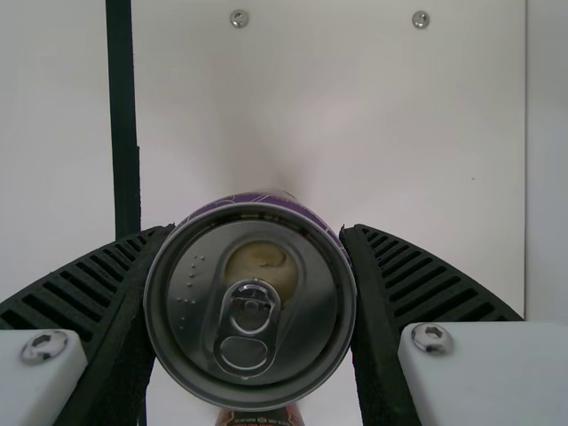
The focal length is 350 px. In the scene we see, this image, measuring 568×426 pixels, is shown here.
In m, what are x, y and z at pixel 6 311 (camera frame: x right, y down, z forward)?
(-0.059, 0.021, 0.073)

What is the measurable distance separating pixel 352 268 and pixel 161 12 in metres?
0.254

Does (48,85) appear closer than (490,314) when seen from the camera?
No

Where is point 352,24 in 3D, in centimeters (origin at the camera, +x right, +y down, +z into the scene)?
(5.2, -14.3, 26.3)

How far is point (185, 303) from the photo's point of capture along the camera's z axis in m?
0.092

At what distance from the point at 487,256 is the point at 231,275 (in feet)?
0.833

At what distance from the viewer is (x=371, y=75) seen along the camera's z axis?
265mm

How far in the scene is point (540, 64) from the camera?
10.22 inches

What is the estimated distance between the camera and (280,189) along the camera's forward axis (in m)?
0.264

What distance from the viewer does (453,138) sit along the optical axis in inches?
10.65

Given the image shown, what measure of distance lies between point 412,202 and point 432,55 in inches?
4.53

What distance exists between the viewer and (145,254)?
10.0 centimetres

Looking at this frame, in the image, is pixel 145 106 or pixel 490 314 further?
pixel 145 106

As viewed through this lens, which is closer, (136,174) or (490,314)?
(490,314)

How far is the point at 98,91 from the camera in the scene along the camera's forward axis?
0.838ft

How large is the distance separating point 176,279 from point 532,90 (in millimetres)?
305

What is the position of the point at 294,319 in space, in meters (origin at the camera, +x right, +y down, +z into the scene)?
(0.003, 0.028, 0.092)

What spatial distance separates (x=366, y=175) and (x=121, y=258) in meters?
0.206

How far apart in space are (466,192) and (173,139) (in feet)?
0.752

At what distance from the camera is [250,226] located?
92 millimetres

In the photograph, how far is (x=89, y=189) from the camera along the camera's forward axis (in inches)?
10.13
